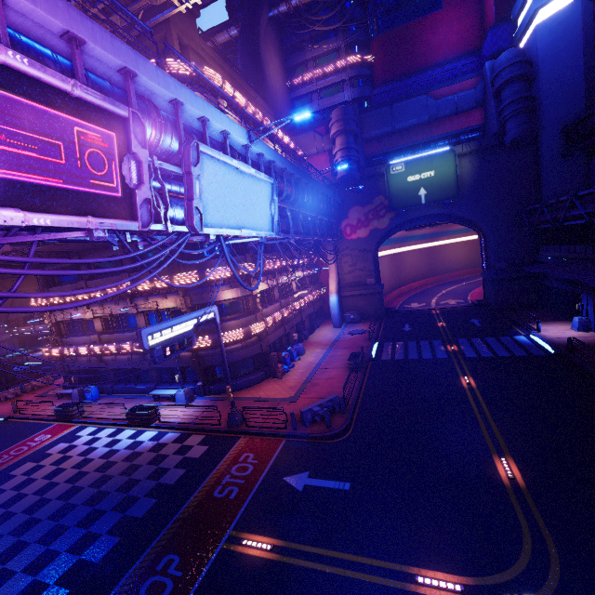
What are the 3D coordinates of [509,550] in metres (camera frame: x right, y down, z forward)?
(6.18, 7.37, 8.66)

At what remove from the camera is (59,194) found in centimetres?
639

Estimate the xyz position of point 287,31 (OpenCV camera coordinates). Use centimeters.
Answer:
(-141, -3844, 4294)

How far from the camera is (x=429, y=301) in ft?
148

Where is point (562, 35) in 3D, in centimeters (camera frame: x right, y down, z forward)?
(2409, -2375, 2700)

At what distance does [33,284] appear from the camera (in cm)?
3675

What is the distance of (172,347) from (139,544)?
7260 millimetres

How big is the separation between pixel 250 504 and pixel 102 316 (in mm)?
21570

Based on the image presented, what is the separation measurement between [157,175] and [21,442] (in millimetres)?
22402

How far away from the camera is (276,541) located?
33.1 feet

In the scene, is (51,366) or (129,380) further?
(51,366)

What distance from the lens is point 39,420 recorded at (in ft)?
77.0

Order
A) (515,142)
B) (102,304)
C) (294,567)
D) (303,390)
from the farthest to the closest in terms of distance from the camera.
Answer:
(515,142) → (102,304) → (303,390) → (294,567)

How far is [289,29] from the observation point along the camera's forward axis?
42875mm

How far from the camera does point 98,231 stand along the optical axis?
7867 millimetres

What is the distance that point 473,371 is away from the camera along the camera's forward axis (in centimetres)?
2016

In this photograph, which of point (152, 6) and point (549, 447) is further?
point (152, 6)

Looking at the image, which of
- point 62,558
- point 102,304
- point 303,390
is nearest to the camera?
point 62,558

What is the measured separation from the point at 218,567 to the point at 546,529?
1024 centimetres

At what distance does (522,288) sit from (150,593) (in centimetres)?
3899

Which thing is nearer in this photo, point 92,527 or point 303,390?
point 92,527

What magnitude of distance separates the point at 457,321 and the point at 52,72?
116 ft

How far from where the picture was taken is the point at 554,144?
29.0 meters
